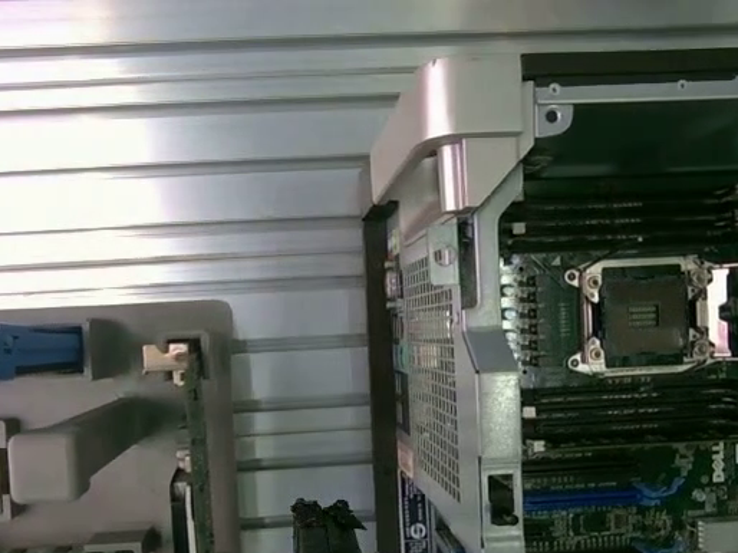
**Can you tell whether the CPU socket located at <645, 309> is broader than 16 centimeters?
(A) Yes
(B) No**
(B)

